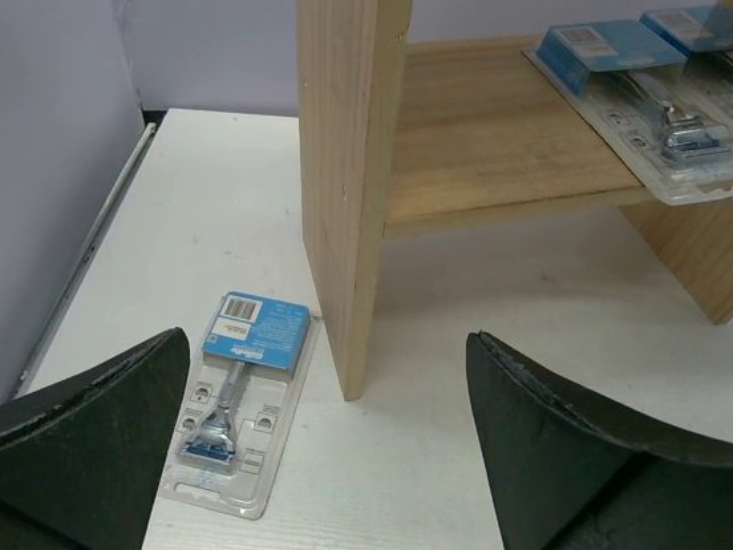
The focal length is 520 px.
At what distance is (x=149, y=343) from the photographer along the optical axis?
126 mm

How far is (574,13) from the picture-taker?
605 millimetres

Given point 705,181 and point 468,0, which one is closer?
point 705,181

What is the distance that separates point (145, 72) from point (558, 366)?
619 mm

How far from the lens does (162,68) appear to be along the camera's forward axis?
0.675 m

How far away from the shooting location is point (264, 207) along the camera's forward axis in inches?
23.65

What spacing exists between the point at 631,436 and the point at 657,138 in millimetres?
337

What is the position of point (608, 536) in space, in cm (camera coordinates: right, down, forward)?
(3.3, 3.6, 7.1)

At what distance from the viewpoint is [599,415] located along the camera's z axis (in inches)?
3.44

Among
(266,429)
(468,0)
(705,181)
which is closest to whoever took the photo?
(705,181)

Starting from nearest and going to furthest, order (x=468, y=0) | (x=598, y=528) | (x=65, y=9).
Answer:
(x=598, y=528) < (x=65, y=9) < (x=468, y=0)

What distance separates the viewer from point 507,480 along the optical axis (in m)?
0.113

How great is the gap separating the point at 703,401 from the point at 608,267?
0.535 ft

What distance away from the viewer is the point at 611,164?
33.9cm

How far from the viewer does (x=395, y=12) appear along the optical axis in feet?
0.683

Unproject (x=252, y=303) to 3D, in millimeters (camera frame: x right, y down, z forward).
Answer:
(-109, 27, 495)

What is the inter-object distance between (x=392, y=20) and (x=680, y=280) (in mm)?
498

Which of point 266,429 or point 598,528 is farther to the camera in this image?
point 266,429

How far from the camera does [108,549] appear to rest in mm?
97

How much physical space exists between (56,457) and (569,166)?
325 millimetres

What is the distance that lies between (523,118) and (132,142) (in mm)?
545

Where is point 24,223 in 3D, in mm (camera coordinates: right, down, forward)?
(-324, -48, 478)

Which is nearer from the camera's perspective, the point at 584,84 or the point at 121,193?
the point at 584,84
